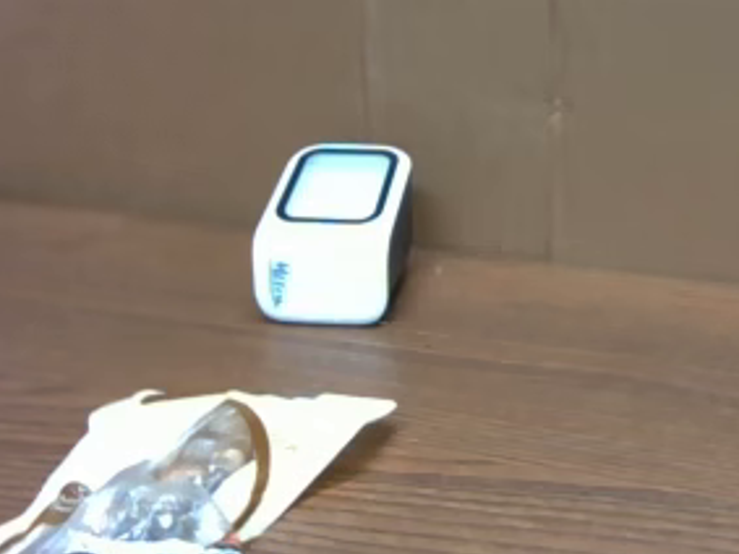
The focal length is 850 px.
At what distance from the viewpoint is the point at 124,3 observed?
73.3 cm

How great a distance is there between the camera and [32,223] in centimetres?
80.3

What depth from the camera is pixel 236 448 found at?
423mm

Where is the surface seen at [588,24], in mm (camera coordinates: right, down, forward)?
(151, -174, 569)

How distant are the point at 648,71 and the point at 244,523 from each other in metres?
0.39

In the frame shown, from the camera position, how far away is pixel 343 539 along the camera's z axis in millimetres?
385

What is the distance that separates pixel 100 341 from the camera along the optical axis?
0.58 m

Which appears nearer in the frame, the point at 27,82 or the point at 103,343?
the point at 103,343

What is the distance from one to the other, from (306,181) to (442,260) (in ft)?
0.42

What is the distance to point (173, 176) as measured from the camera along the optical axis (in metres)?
0.78

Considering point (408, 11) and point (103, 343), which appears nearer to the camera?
point (103, 343)

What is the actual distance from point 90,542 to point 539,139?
1.343 ft

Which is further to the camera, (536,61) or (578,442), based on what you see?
(536,61)

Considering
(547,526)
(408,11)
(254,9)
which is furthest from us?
(254,9)

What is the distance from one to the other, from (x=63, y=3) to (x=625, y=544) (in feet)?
2.09

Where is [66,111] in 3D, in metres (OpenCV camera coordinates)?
(-0.257, -0.145, 0.804)

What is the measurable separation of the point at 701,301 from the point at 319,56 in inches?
13.52

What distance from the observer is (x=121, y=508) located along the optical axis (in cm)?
36.2

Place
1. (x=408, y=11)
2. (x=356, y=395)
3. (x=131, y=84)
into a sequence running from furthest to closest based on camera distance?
(x=131, y=84) → (x=408, y=11) → (x=356, y=395)

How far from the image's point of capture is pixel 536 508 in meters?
0.39

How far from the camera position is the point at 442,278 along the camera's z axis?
63.5 centimetres

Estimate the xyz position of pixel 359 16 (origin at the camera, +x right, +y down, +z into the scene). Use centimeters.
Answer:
(-0.5, -19.3, 64.5)

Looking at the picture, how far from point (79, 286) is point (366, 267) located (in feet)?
0.77
